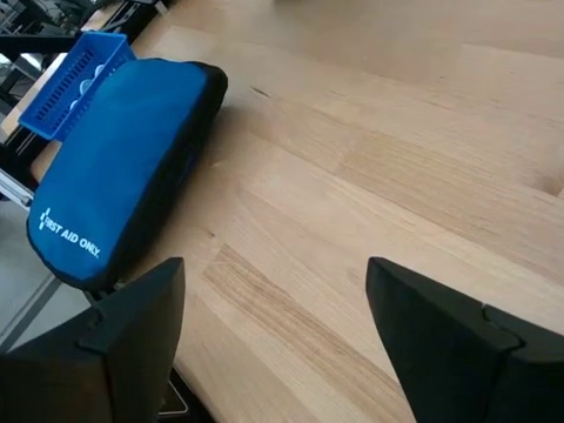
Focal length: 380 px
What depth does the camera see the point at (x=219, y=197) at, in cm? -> The camera is 33.6 centimeters from the point at (x=219, y=197).
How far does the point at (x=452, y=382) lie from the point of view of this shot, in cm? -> Approximately 7.4 centimeters.
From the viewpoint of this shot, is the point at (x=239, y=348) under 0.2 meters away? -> Nope
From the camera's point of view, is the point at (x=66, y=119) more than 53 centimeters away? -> Nope
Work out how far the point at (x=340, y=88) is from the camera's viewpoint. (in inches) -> The depth is 13.2 inches.
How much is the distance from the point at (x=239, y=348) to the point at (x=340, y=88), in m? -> Somewhere around 0.228 meters.
